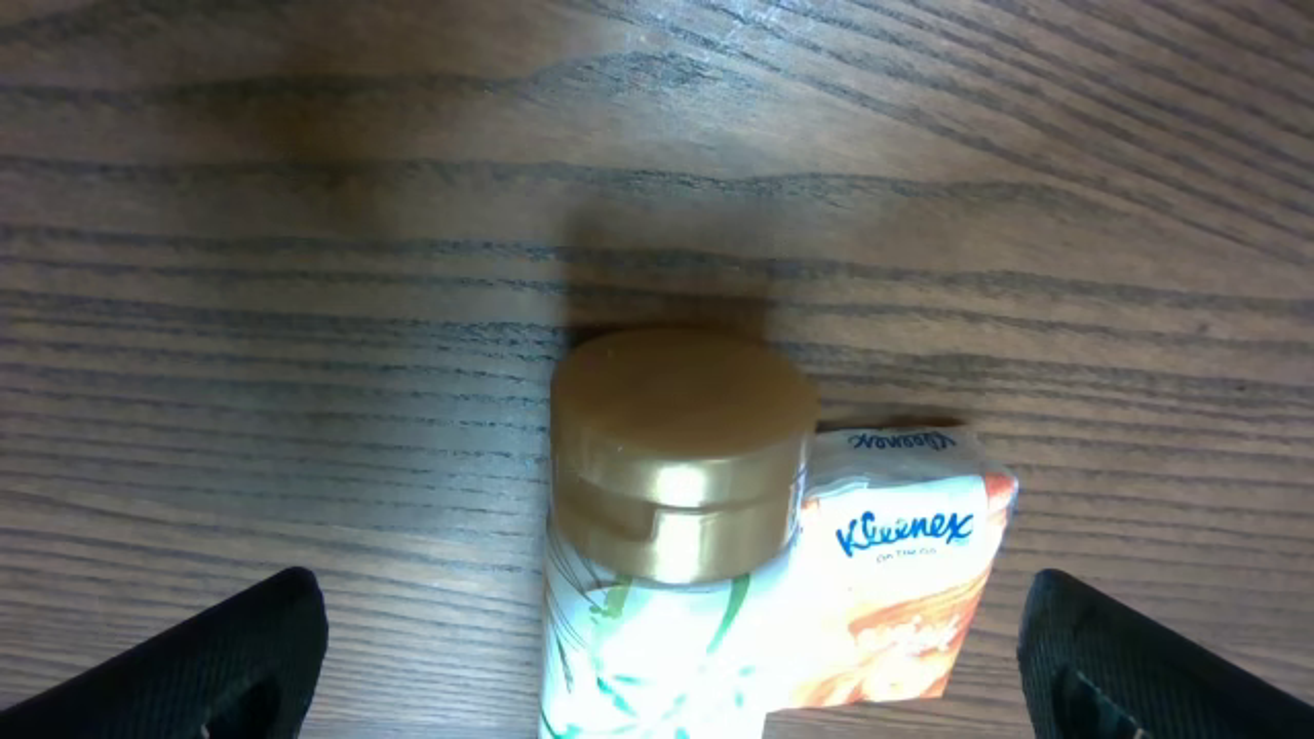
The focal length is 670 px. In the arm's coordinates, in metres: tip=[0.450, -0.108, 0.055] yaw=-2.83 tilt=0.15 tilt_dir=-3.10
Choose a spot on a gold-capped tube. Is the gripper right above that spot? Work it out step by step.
Gold-capped tube: at (678, 442)
Spot straight below the gripper: (641, 538)
Error right in the image ≈ 0.006 m
Error up in the image ≈ 0.016 m
Image right, in the arm's axes = (cos(yaw), sin(yaw)) = (cos(-2.83), sin(-2.83)) = (-0.952, -0.307)
Image up, in the arm's axes = (-sin(yaw), cos(yaw)) = (0.307, -0.952)
Move = error right × image right + error up × image up = 0.006 × (-0.952, -0.307) + 0.016 × (0.307, -0.952) = (-0.001, -0.017) m
Goal = tip + move = (0.450, -0.108) + (-0.001, -0.017) = (0.449, -0.125) m
Distance to move = √((-0.001)² + (-0.017)²) = 0.017 m
Lined up (within 0.02 m)? 0.017 < 0.02, so yes
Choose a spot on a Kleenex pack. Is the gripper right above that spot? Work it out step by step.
Kleenex pack: at (894, 575)
Spot straight below the gripper: (641, 538)
Error right in the image ≈ 0.058 m
Error up in the image ≈ -0.035 m
Image right, in the arm's axes = (cos(yaw), sin(yaw)) = (cos(-2.83), sin(-2.83)) = (-0.952, -0.307)
Image up, in the arm's axes = (-sin(yaw), cos(yaw)) = (0.307, -0.952)
Move = error right × image right + error up × image up = 0.058 × (-0.952, -0.307) + (-0.035) × (0.307, -0.952) = (-0.066, 0.016) m
Goal = tip + move = (0.450, -0.108) + (-0.066, 0.016) = (0.384, -0.092) m
Distance to move = √((-0.066)² + 0.016²) = 0.068 m
Lined up (within 0.02 m)? 0.068 ≥ 0.02, so no
